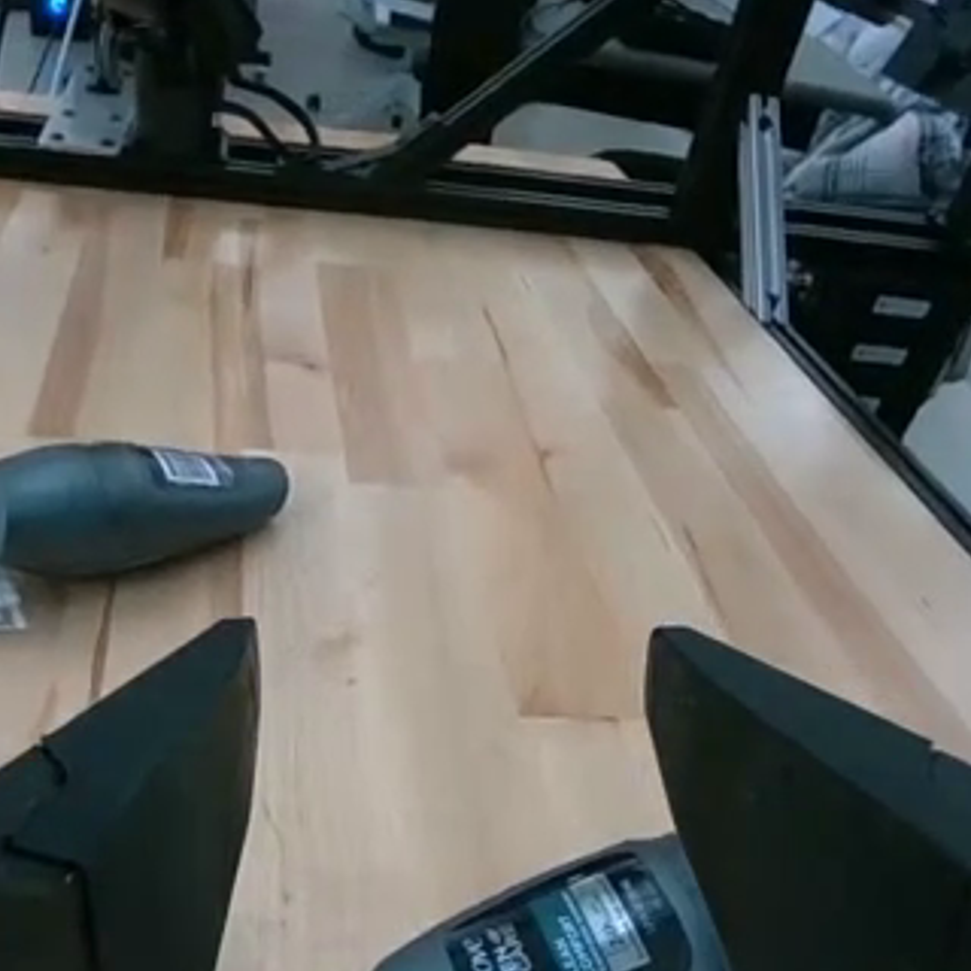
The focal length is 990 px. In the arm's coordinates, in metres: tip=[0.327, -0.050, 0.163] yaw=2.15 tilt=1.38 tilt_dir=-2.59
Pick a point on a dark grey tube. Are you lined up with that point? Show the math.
Dark grey tube: at (565, 951)
Where the gripper would land if it went straight down: below the image
Error right in the image ~ 0.052 m
Error up in the image ~ 0.048 m
Image right, in the arm's axes = (cos(yaw), sin(yaw)) = (cos(2.15), sin(2.15)) = (-0.547, 0.837)
Image up, in the arm's axes = (-sin(yaw), cos(yaw)) = (-0.837, -0.547)
Move = error right * image right + error up * image up = 0.052 * (-0.547, 0.837) + 0.048 * (-0.837, -0.547) = (-0.069, 0.017) m
Target = tip + move = (0.327, -0.050) + (-0.069, 0.017) = (0.258, -0.033) m
Length of the move = sqrt((-0.069)**2 + 0.017**2) = 0.071 m
Lined up (within 0.02 m)? 0.071 >= 0.02, so no
